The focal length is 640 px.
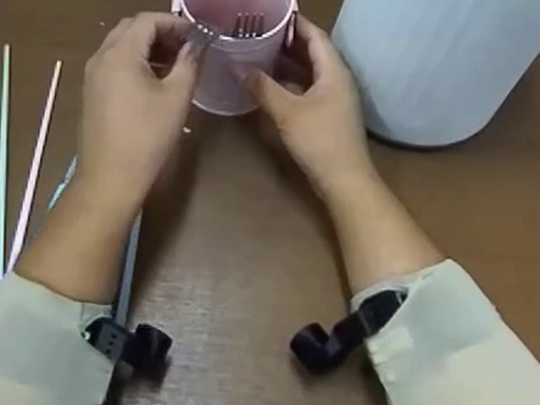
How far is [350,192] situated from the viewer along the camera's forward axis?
19.03 inches

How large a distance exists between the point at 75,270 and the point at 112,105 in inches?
4.15

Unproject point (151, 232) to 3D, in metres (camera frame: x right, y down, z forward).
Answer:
(-0.098, 0.025, 0.530)

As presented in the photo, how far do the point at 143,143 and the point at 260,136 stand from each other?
0.185 metres

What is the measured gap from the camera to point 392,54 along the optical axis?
492 mm

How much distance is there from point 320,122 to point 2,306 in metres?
0.259

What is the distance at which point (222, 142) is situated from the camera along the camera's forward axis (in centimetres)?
56.4

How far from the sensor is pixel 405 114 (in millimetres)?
535

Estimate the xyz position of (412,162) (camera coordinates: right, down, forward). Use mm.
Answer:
(123, -36, 584)

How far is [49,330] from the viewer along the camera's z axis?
14.75 inches

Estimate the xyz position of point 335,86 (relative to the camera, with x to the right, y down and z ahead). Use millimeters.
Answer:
(50, -89, 499)

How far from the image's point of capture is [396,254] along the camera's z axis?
1.555 ft

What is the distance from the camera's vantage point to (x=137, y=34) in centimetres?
41.4

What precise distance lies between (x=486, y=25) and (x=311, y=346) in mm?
244

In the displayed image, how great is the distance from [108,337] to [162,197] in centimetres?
16.4

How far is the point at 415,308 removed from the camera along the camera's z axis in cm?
44.8

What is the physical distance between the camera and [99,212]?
393 mm
